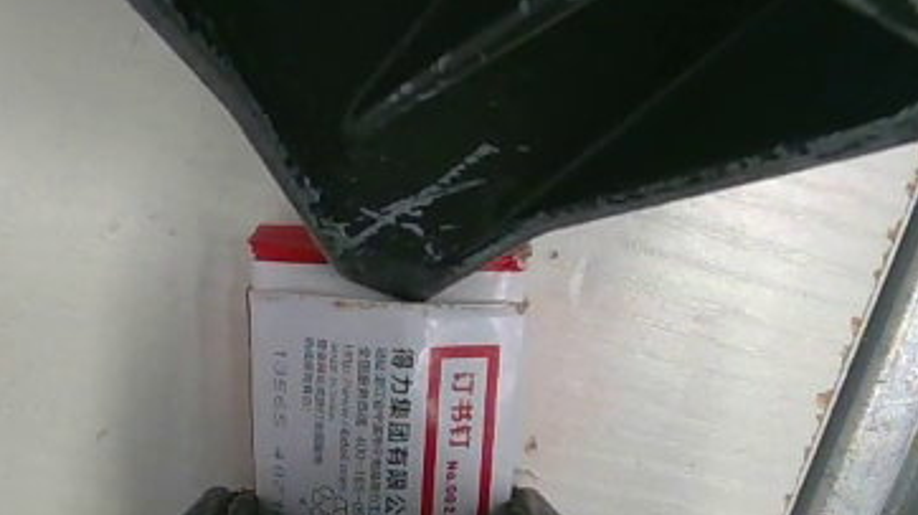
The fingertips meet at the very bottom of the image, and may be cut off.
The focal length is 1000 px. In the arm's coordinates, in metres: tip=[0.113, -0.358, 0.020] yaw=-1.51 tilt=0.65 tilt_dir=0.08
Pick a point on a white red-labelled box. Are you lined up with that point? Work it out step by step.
White red-labelled box: pixel (384, 402)
Where the gripper would land if lowered straight down: (382, 508)
Offset right in the picture ≈ 0.001 m
Offset up in the picture ≈ 0.020 m
Picture right, in the arm's axes = (cos(yaw), sin(yaw)) = (cos(-1.51), sin(-1.51)) = (0.061, -0.998)
Picture up, in the arm's axes = (-sin(yaw), cos(yaw)) = (0.998, 0.061)
Move = offset right · picture right + offset up · picture up = 0.001 · (0.061, -0.998) + 0.020 · (0.998, 0.061) = (0.020, 0.000) m
Goal = tip + move = (0.113, -0.358) + (0.020, 0.000) = (0.133, -0.358) m
Distance to move = √(0.020² + 0.000²) = 0.02000 m
Lined up (within 0.02 m)? 0.02000 ≥ 0.02, so no
